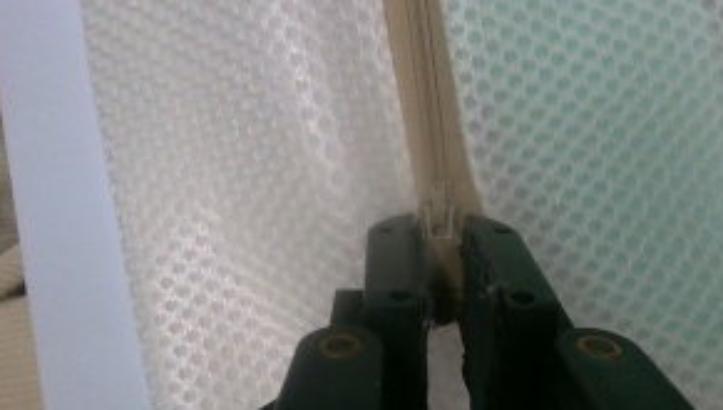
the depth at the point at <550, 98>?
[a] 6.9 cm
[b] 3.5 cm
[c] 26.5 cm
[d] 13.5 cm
[d]
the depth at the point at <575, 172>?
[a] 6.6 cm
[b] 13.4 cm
[b]
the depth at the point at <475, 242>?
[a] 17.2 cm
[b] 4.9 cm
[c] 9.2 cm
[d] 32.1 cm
[c]
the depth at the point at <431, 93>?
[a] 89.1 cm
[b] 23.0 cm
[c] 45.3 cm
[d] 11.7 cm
[d]
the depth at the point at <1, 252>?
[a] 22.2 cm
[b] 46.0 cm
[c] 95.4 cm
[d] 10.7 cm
[a]
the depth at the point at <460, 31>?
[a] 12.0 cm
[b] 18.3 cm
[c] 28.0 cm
[a]
